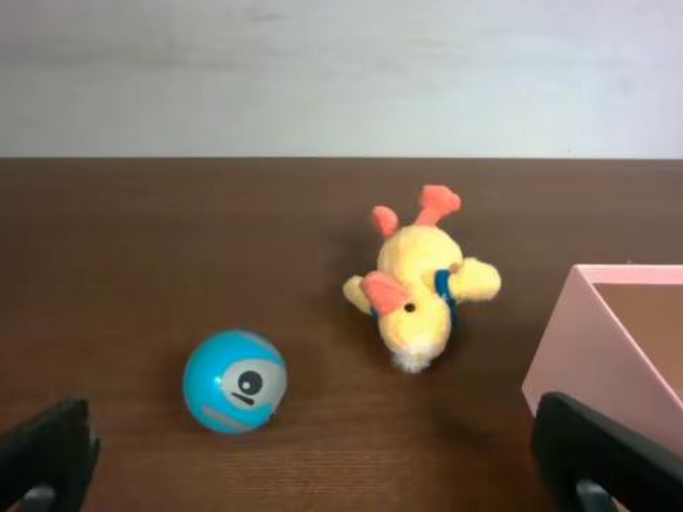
**A curtain drawn across the picture starting from the left side would cover which first, the yellow plush duck @ (416, 293) or the blue ball @ (235, 381)?**
the blue ball

**For a vector drawn from the blue ball @ (235, 381) to the yellow plush duck @ (416, 293) in image coordinates, does its horizontal component point right or left?**
right

